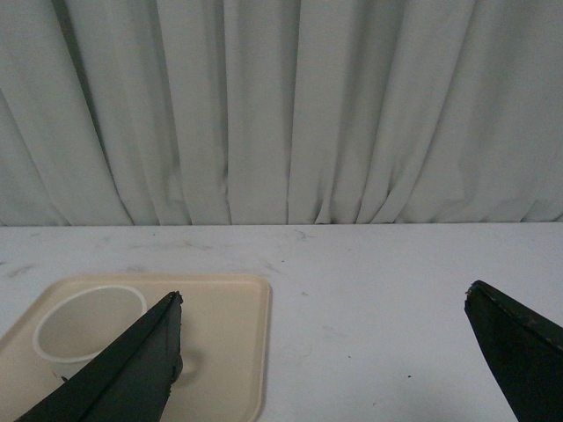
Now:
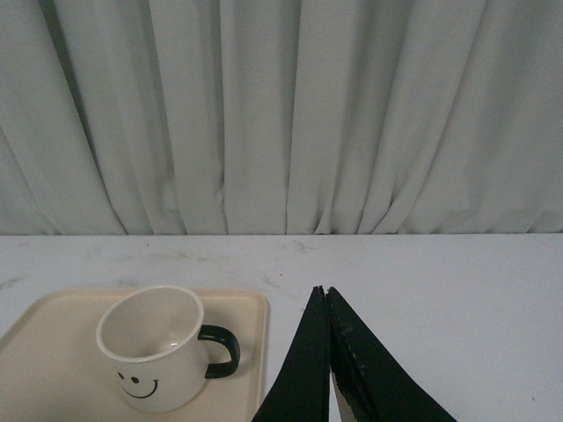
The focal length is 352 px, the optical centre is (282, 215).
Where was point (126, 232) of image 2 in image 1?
[133, 222]
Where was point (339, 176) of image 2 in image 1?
[338, 167]
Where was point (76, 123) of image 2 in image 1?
[87, 117]
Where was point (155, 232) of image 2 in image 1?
[161, 222]
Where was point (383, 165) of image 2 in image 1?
[380, 156]
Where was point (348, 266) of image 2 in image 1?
[347, 254]
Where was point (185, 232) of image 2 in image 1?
[189, 222]
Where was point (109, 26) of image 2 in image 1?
[119, 24]
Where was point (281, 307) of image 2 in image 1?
[283, 291]
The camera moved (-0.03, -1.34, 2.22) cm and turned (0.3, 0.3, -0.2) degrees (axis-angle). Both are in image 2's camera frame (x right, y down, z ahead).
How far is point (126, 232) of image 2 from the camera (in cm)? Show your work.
Match in image 1: (133, 222)
Lens distortion: small
With the camera's turn undone = (133, 222) rotated by (-0.3, -0.3, 0.2) degrees = (131, 223)
Shift in y = 223 - 232 = -9 px, too small to triangulate
Depth ≈ 59.7 cm
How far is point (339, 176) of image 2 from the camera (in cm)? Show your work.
Match in image 1: (338, 167)
Lens distortion: small
With the camera's turn undone = (338, 167) rotated by (-0.3, -0.3, 0.2) degrees = (336, 169)
Shift in y = 169 - 176 = -7 px, too small to triangulate
Depth ≈ 51.3 cm
